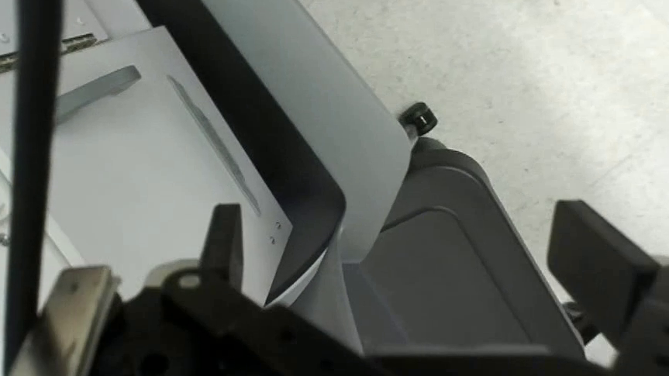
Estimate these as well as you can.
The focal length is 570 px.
The surface at (652, 115) is at a depth of 105cm.
Measured point to point, the surface at (525, 96) and the surface at (652, 115) are 22cm apart.
As far as I can tell, the surface at (547, 99) is 106cm from the camera.
Along the optical axis, the surface at (636, 12) is offset behind the surface at (205, 99) by 45cm.
Measured point to point, the surface at (122, 87) and the surface at (421, 65) are 75cm apart.
In this photo, of the surface at (525, 96) and the surface at (122, 87), the one closer to the camera is the surface at (122, 87).
From where the picture was taken, the surface at (421, 65) is about 106cm away.
